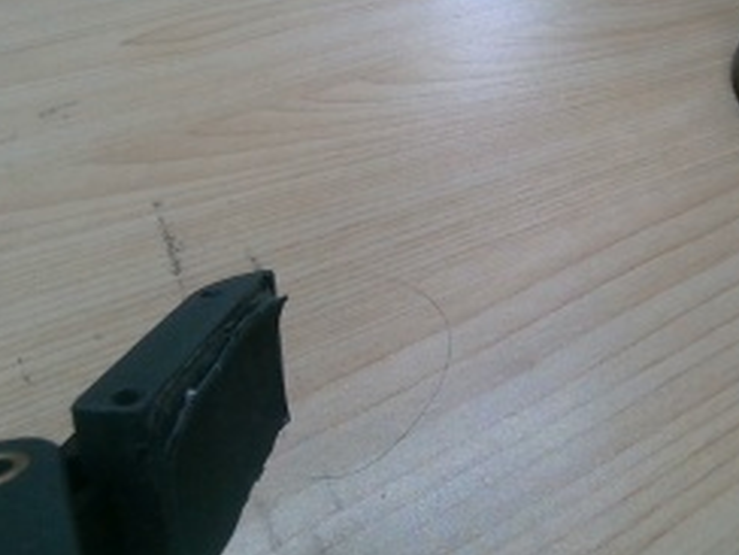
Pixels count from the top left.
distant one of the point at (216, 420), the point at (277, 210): the point at (277, 210)
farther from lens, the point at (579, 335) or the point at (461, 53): the point at (461, 53)
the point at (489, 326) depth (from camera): 18 centimeters
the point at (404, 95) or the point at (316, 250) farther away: the point at (404, 95)
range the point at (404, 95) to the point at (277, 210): 7 centimeters
